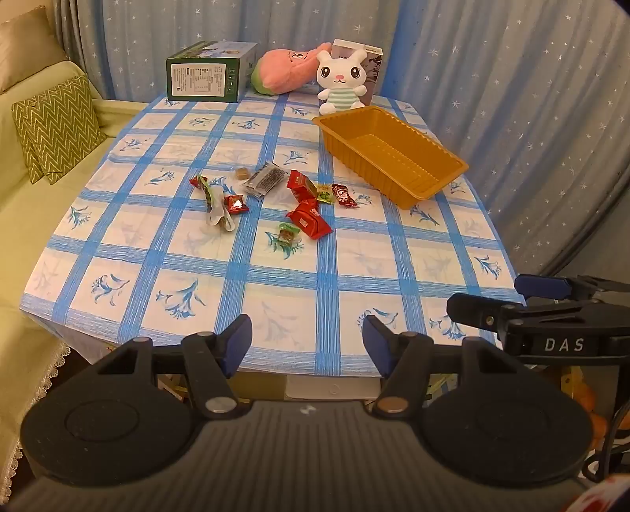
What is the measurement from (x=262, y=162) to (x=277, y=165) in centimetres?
3.0

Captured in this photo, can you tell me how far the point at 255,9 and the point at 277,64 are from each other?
0.382 metres

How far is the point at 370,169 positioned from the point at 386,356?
0.448 meters

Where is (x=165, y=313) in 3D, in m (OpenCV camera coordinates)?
(-0.169, 0.076, 0.316)

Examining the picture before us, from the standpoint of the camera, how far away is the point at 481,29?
606mm

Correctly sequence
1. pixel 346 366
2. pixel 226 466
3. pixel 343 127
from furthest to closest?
1. pixel 343 127
2. pixel 346 366
3. pixel 226 466

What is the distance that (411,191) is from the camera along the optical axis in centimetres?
43.2

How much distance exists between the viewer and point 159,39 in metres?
0.891

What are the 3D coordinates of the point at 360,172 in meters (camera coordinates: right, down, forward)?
(0.099, -0.144, 0.533)

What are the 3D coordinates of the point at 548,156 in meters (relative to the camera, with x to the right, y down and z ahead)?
(0.952, -0.369, 0.827)

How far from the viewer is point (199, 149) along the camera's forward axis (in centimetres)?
53.2

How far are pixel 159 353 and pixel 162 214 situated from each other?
38.5 centimetres

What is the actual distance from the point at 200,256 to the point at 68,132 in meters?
1.117

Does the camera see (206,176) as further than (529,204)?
No

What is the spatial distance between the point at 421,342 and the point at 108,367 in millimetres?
97

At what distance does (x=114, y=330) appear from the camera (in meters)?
0.287

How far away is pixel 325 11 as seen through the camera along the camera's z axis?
29.45 inches

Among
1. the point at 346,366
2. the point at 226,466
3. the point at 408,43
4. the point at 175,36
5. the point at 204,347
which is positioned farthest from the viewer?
the point at 175,36

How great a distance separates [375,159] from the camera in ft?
1.930

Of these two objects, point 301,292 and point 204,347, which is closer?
point 204,347

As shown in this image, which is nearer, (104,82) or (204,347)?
(204,347)

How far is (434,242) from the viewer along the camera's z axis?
0.460 metres

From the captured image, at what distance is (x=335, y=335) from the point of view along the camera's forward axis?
1.091 feet
